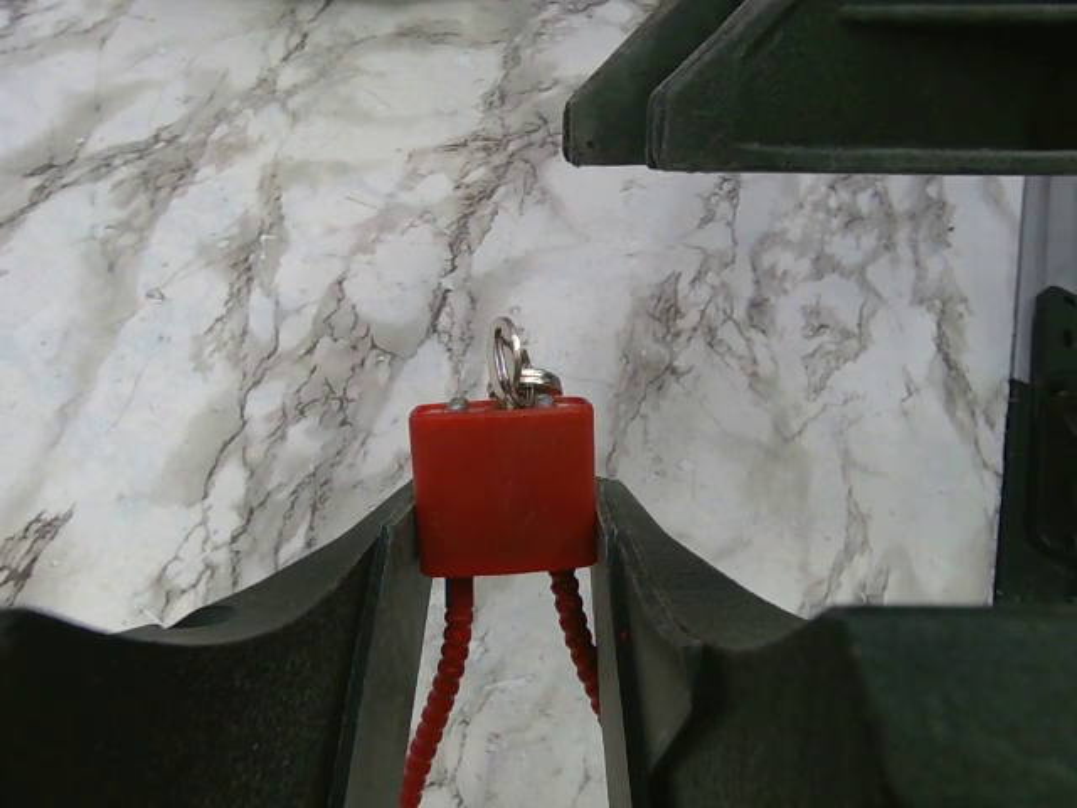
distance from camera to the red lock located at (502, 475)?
11.6 cm
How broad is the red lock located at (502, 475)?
3.2 cm
